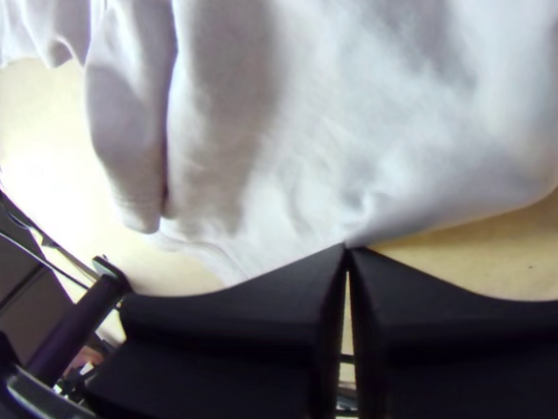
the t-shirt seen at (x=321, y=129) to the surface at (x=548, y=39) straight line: 67 millimeters
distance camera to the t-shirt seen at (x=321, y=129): 93 millimeters
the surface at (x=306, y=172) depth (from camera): 105 millimeters
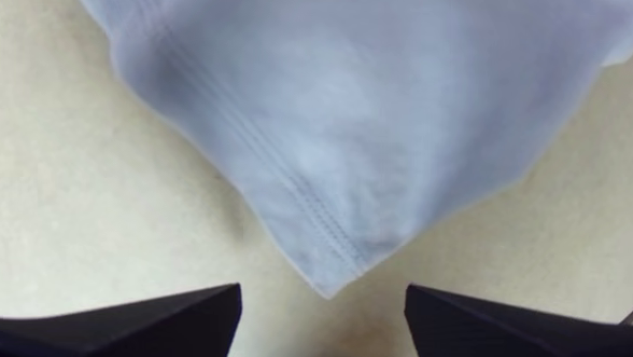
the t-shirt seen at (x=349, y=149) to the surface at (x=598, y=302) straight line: 195 millimeters
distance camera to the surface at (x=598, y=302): 173 millimeters
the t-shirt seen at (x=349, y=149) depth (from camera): 114 millimeters
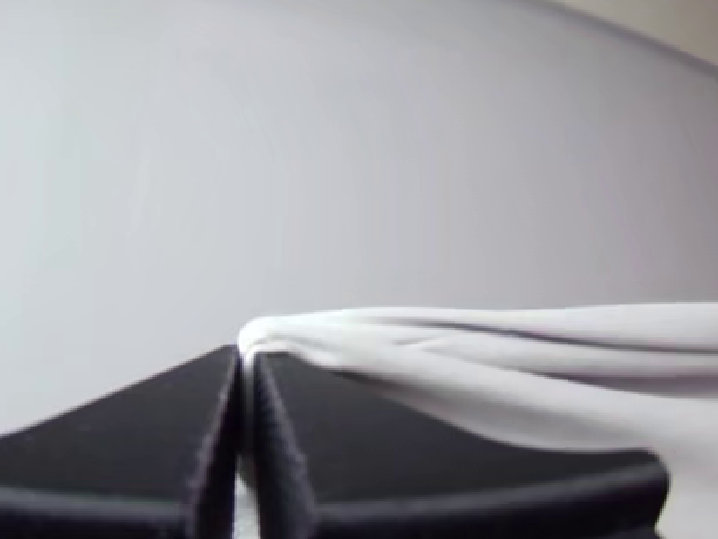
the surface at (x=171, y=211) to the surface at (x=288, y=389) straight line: 697 millimeters
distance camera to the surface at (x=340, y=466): 51 millimeters
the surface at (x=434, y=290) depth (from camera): 818 millimeters
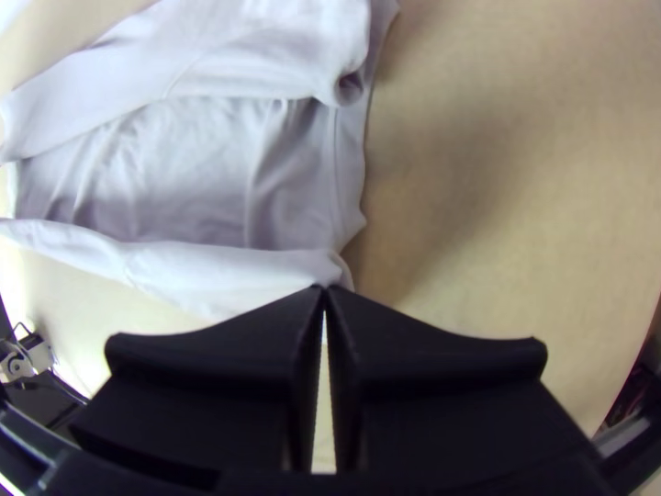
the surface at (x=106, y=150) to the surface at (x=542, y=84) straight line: 365 millimeters
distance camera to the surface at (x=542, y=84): 162 millimeters
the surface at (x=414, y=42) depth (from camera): 173 millimeters
